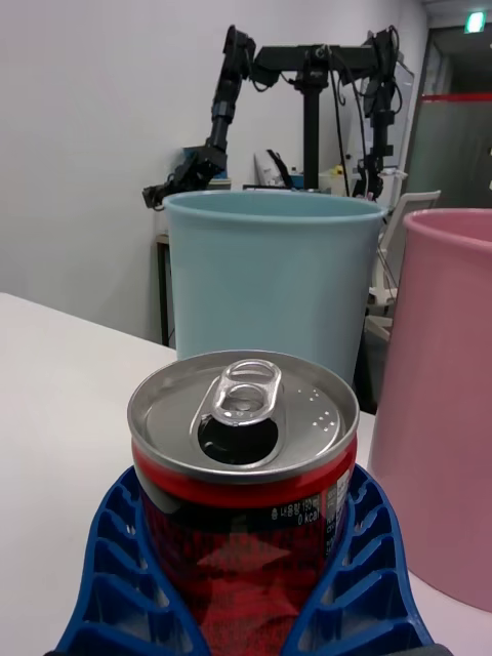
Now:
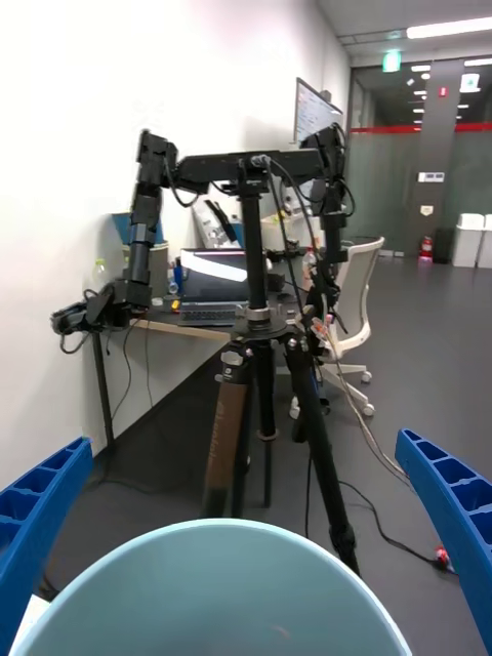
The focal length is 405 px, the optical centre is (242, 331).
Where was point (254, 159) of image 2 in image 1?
[318, 50]
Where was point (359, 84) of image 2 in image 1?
[436, 48]
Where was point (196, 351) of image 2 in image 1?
hidden
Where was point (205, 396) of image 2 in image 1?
hidden
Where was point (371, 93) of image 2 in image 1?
[449, 58]
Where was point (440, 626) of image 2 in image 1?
hidden
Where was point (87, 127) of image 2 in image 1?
[168, 65]
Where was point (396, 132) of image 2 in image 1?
[471, 101]
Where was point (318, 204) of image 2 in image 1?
[370, 100]
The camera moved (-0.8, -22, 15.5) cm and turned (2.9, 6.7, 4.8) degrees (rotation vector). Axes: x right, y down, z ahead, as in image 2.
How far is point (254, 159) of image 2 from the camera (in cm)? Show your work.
In image 1: (318, 50)
Lens distortion: too large to triangulate
Depth ≈ 58.7 cm
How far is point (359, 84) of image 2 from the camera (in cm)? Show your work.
In image 1: (436, 48)
Lens distortion: too large to triangulate
Depth ≈ 588.5 cm
